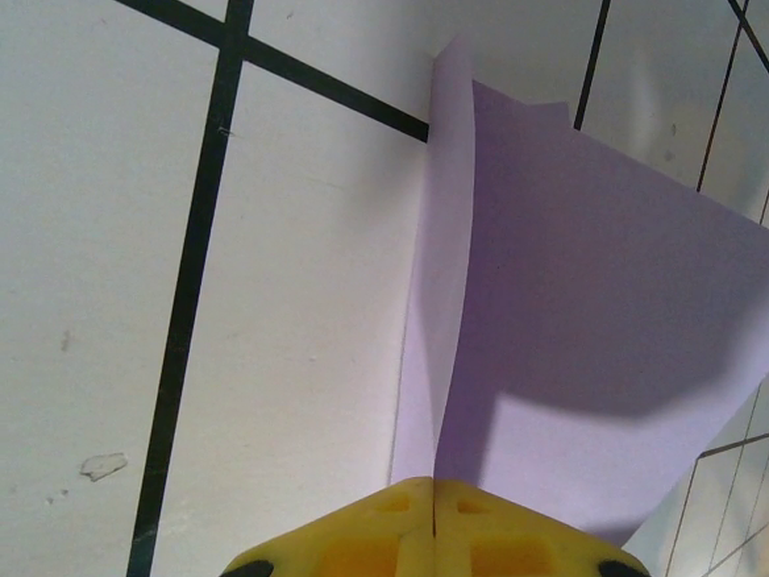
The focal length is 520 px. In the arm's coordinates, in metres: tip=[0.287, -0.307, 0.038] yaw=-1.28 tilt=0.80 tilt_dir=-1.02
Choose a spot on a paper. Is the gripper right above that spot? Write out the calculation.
Paper: pixel (593, 326)
Spot straight below the gripper: (334, 445)
Error right in the picture ~ 0.100 m
Error up in the picture ~ 0.007 m
Picture right, in the arm's axes = (cos(yaw), sin(yaw)) = (cos(-1.28), sin(-1.28)) = (0.287, -0.958)
Picture up, in the arm's axes = (-sin(yaw), cos(yaw)) = (0.958, 0.287)
Move = error right * picture right + error up * picture up = 0.100 * (0.287, -0.958) + 0.007 * (0.958, 0.287) = (0.035, -0.094) m
Target = tip + move = (0.287, -0.307) + (0.035, -0.094) = (0.322, -0.401) m
Length of the move = sqrt(0.035**2 + (-0.094)**2) = 0.100 m
Lined up (within 0.02 m)? 0.100 >= 0.02, so no
